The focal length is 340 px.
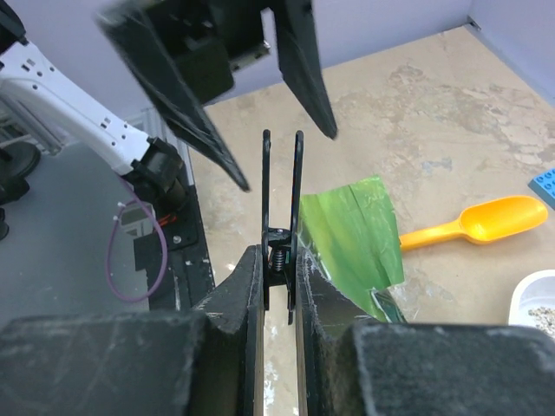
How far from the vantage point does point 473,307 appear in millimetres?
483

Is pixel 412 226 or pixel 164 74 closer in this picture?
pixel 164 74

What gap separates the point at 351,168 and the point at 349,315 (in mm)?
581

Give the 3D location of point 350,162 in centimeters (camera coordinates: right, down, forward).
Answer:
(12.5, -9.6, 64.5)

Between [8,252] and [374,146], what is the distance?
725 mm

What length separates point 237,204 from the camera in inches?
24.86

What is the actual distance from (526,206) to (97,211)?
2.420ft

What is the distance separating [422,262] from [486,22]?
24.96 inches

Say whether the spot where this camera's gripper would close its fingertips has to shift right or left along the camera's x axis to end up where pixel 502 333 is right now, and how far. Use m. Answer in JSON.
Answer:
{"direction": "right", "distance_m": 0.023}

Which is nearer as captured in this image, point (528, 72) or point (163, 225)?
point (163, 225)

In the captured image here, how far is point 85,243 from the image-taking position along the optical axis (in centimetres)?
62.4

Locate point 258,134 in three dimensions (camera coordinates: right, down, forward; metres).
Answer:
(-0.053, -0.165, 0.715)

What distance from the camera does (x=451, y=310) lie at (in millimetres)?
485

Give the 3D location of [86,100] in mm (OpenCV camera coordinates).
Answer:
(-268, -153, 457)

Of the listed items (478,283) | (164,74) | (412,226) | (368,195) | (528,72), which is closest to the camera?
(164,74)

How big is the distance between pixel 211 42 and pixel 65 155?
2.292 ft

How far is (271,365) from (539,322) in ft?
1.212

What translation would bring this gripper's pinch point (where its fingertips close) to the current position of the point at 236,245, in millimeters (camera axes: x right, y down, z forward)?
(-81, 38, 438)

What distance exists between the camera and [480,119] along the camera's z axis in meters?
0.656

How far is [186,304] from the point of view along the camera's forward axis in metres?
0.541

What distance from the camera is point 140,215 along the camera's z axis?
0.639 meters

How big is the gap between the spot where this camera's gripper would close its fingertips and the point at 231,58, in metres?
0.155

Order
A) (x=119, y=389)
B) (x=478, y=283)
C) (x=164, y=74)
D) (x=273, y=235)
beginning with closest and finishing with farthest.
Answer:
(x=119, y=389)
(x=273, y=235)
(x=164, y=74)
(x=478, y=283)

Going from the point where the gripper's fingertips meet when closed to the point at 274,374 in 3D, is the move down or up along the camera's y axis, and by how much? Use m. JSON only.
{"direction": "down", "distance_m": 0.209}

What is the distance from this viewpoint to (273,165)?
66.7cm

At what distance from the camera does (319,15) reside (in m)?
0.724

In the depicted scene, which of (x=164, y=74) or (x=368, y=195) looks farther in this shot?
(x=368, y=195)
